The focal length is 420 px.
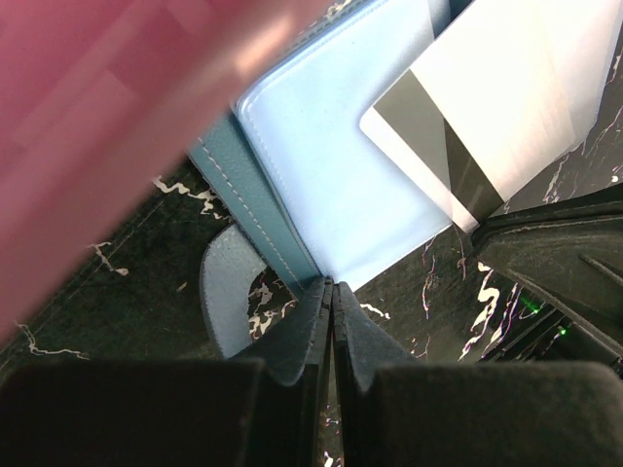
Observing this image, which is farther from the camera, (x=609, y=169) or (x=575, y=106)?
(x=609, y=169)

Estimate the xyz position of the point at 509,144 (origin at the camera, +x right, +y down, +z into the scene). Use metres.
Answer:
(0.069, -0.031, 0.141)

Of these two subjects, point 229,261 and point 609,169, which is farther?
point 609,169

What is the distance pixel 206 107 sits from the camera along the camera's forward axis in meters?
0.09

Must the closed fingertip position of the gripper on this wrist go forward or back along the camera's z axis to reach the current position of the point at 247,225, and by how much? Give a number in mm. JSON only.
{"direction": "back", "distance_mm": 38}

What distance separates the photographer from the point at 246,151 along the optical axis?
9.8 cm

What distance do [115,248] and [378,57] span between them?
7.5cm

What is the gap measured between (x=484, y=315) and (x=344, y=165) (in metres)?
0.22

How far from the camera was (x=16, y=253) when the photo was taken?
0.09 metres

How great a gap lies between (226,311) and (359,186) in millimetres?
52

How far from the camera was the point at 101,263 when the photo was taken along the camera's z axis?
0.10 metres

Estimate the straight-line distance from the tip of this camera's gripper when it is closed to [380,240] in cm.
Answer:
2.4

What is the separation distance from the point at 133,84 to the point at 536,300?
35.4cm

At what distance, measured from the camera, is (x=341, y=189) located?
0.12 metres

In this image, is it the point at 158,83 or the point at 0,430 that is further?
the point at 158,83

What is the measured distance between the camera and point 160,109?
0.281 feet

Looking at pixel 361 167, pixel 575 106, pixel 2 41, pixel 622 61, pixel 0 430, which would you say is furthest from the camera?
pixel 622 61

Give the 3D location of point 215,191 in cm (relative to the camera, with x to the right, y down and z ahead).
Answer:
(-2.2, -1.0, 10.1)

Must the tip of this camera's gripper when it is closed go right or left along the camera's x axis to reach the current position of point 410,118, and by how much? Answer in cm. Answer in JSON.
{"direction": "right", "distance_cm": 2.0}

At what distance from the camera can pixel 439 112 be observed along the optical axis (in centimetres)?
11.6

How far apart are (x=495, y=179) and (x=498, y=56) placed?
5.1cm

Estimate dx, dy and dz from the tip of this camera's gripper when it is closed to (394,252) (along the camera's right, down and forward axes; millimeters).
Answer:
(24, -12, 5)

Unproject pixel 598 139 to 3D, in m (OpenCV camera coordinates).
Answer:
(0.162, -0.053, 0.226)

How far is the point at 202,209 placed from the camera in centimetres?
10.8

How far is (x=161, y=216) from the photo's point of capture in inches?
4.03

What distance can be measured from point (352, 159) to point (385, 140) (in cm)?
1.1

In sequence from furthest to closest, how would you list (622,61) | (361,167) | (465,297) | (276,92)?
(465,297)
(622,61)
(361,167)
(276,92)
